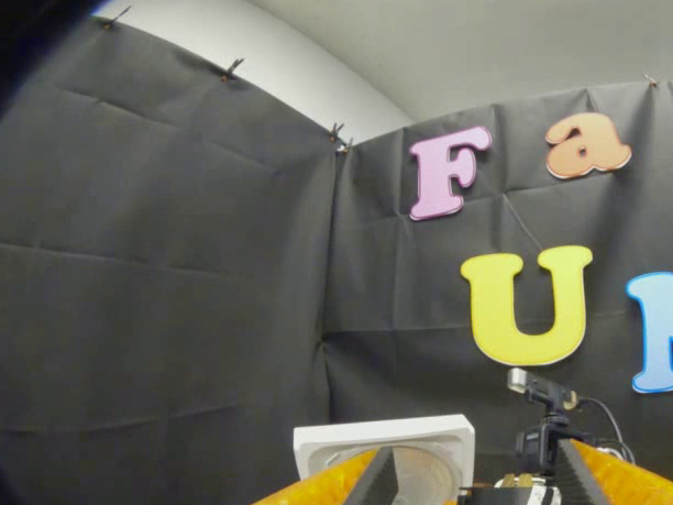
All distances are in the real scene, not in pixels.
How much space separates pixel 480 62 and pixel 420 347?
7.238 ft

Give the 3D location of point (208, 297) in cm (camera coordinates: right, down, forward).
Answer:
(-35.6, 12.1, 91.0)

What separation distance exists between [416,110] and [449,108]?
0.275m

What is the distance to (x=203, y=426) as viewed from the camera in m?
0.772

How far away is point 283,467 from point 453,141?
128.8 cm

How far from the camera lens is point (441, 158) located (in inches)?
43.66

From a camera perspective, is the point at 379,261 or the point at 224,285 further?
the point at 379,261

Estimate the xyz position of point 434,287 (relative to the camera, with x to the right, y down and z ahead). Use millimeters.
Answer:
(277, 113, 959)

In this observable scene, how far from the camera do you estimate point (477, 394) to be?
775mm

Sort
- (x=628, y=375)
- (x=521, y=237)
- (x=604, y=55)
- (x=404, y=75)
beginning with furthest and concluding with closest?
(x=404, y=75)
(x=604, y=55)
(x=521, y=237)
(x=628, y=375)

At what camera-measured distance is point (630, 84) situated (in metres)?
0.710

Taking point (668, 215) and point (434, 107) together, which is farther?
point (434, 107)

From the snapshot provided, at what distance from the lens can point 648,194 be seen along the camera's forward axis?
23.77 inches

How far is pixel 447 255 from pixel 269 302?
21.52 inches

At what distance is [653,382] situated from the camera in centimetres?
47.8

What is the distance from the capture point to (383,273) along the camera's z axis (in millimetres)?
1095

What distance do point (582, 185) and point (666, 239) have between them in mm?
288

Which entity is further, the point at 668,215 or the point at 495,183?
the point at 495,183

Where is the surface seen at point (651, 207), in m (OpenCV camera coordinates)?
(0.730, -0.160, 0.590)

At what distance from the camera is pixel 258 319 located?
0.999m

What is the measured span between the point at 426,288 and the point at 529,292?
301 millimetres

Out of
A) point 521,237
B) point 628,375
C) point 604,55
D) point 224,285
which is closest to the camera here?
point 628,375

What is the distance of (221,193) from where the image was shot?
40.46 inches
